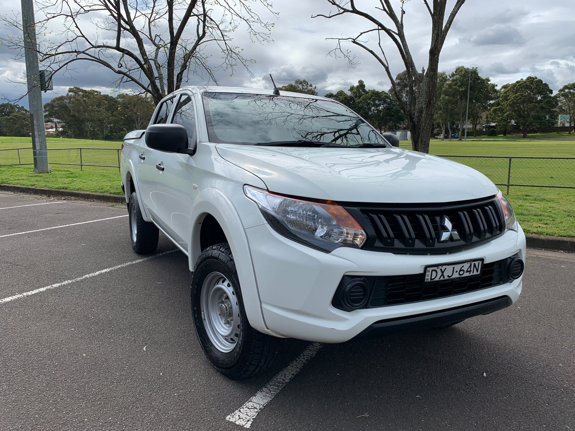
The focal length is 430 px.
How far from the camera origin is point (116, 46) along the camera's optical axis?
34.6ft

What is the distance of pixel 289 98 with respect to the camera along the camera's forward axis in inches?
161

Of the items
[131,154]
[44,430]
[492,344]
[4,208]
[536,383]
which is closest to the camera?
[44,430]

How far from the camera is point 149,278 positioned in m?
4.66

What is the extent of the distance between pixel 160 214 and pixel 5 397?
6.53ft

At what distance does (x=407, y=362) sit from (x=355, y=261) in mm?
1288

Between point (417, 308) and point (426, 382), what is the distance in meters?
0.78

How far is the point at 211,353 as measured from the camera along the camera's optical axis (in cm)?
273

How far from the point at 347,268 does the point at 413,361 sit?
134cm

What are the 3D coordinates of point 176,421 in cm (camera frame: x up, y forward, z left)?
(-110, 228, 59)

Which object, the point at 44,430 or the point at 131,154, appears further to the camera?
the point at 131,154

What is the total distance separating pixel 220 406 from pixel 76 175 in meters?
14.6

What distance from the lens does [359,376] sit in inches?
108

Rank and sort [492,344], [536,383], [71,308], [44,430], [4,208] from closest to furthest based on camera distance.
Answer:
[44,430] → [536,383] → [492,344] → [71,308] → [4,208]

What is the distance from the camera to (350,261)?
2049 mm

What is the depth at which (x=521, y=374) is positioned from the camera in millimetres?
2807

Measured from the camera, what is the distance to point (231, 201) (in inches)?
96.5

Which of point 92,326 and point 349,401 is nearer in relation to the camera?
point 349,401

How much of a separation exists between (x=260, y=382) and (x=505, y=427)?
1.39 metres

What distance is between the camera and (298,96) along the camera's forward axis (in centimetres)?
429

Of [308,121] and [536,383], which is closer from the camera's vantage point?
[536,383]

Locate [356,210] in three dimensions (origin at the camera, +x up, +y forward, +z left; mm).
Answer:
(27, 2162, -348)

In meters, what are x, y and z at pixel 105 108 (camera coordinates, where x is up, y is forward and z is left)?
(18.18, 72.81, 31.01)
